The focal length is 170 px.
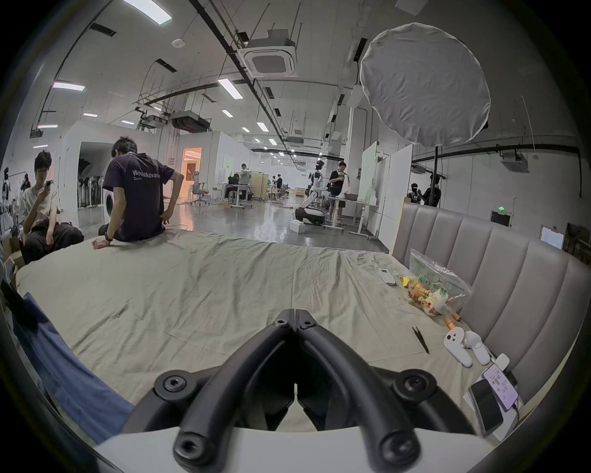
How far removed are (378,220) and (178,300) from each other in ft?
12.07

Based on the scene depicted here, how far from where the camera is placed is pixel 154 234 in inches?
33.48

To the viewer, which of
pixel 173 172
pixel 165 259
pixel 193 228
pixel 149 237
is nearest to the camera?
pixel 165 259

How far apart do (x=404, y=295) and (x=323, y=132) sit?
7.72 meters

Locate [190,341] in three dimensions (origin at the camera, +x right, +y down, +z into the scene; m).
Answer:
(-0.231, 0.229, 0.291)

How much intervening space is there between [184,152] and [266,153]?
11.889ft

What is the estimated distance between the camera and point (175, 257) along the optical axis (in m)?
0.65

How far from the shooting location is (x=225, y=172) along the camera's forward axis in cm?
653.6

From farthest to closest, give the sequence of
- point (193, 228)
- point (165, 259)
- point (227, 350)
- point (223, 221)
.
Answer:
point (223, 221)
point (193, 228)
point (165, 259)
point (227, 350)

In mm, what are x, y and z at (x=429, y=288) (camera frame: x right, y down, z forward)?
(423, 163, 431)

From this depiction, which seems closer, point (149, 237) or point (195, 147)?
point (149, 237)

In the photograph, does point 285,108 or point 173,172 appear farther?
point 285,108

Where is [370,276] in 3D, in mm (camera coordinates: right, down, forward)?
(328, 177, 709)

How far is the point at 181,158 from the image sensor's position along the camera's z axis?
19.689 ft

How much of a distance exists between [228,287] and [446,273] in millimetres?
658

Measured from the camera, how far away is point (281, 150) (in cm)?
675.3

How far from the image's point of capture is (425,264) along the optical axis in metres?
0.44

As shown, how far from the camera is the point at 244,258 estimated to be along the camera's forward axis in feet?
2.47

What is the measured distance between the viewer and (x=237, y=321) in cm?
38.7

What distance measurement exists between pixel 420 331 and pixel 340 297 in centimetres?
28.4

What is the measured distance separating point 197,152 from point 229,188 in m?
2.40

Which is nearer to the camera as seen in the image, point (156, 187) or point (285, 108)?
point (156, 187)

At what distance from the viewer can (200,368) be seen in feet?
0.78
